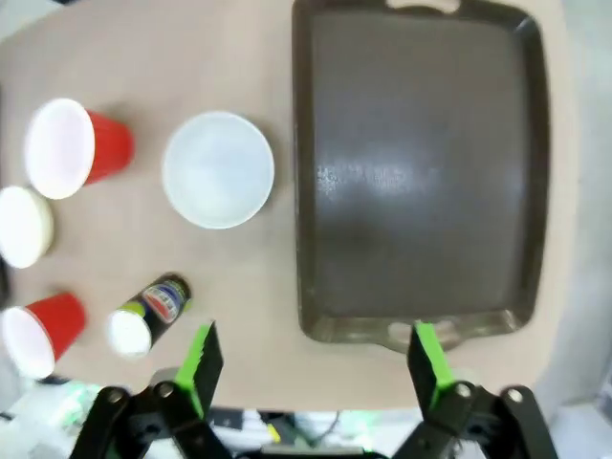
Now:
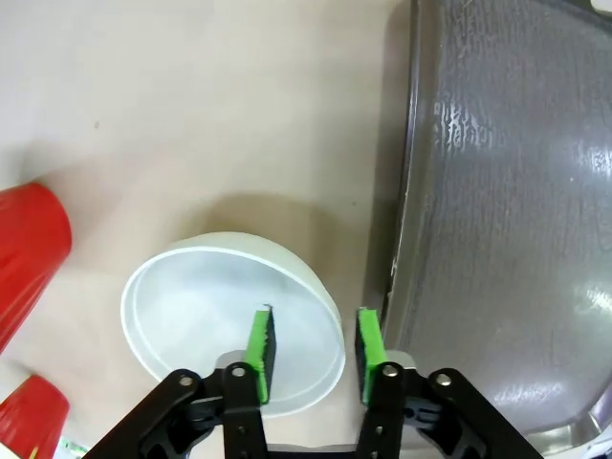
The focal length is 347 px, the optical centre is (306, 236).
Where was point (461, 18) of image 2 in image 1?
[318, 28]
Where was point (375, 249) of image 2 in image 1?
[292, 136]
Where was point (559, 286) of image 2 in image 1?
[413, 154]
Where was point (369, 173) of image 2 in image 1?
[285, 98]
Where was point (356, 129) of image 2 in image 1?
[277, 80]
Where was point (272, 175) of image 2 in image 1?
[241, 104]
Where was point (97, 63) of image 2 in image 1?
[162, 61]
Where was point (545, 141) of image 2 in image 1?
[371, 71]
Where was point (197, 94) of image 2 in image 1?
[209, 72]
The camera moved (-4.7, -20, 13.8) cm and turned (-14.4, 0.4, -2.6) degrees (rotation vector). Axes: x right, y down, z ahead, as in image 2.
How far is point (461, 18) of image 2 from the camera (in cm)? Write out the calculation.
In image 1: (318, 28)
Lens distortion: too large to triangulate
Depth ≈ 12.5 cm
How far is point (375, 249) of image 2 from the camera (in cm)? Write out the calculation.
In image 1: (292, 136)
Lens distortion: small
Corrected for the turn = (292, 136) rotated by (14.4, -0.4, 2.6) degrees = (295, 31)
Disparity in y = 31 - 249 = -218 px
Pixels from centre = 31 - 236 = -205 px
Depth = (focal length * move down - pixels from centre * move ahead) / disparity = (347 * (-20) - (-205) * 13.8) / (-218) = (-6940 - (-2829)) / (-218) = -4111 / (-218) = 18.9 cm
